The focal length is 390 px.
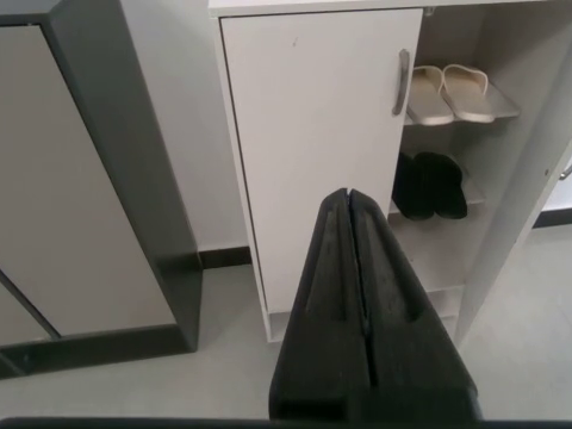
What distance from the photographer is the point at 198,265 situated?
1.126m

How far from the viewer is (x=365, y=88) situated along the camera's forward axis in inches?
21.20

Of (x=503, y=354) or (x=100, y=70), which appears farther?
(x=503, y=354)

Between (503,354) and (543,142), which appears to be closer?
(543,142)

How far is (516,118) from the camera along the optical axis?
0.695 metres

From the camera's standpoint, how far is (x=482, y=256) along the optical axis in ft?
2.846

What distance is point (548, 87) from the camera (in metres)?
0.601

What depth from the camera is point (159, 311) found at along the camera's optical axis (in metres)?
0.853

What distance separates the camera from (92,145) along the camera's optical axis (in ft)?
1.828

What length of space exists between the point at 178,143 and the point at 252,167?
1.213 feet

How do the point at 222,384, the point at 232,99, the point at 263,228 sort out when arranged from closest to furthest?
the point at 232,99 → the point at 263,228 → the point at 222,384

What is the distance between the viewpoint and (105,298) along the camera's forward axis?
804 mm

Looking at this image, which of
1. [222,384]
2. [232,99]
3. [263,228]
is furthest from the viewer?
[222,384]

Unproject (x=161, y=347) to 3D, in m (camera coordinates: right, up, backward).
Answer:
(-0.302, -0.324, -0.980)

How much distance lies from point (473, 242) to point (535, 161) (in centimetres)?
29.2

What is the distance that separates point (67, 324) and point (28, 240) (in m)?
0.267

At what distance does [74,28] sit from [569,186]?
4.330ft

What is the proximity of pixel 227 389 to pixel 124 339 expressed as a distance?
10.53 inches

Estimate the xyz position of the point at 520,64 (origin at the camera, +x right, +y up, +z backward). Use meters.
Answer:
(0.421, 0.269, -0.676)

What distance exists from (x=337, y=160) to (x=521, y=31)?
41.3cm

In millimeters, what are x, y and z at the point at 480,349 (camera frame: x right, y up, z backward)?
(507, -353, -980)

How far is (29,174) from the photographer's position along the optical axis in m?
0.587

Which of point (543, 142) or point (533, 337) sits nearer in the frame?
point (543, 142)
